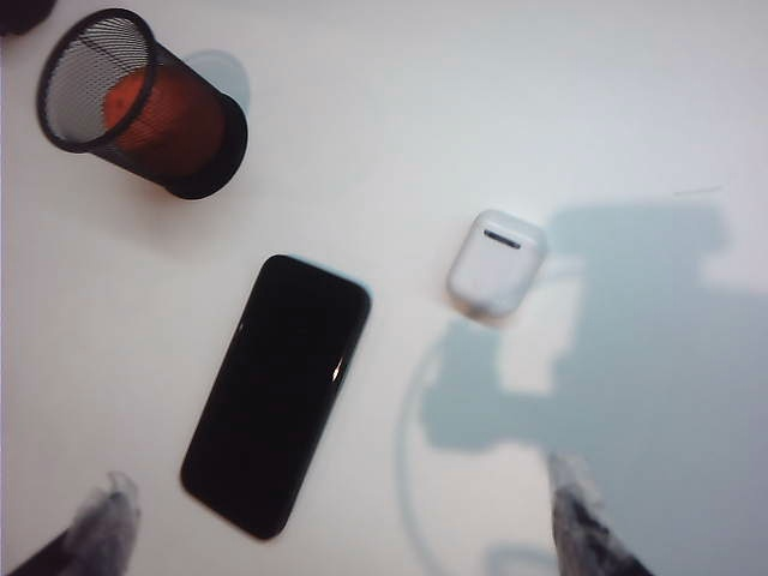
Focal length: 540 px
the case at [495, 263] left-right relation to gripper: right
estimated depth of the case at [495, 263]: 300 mm
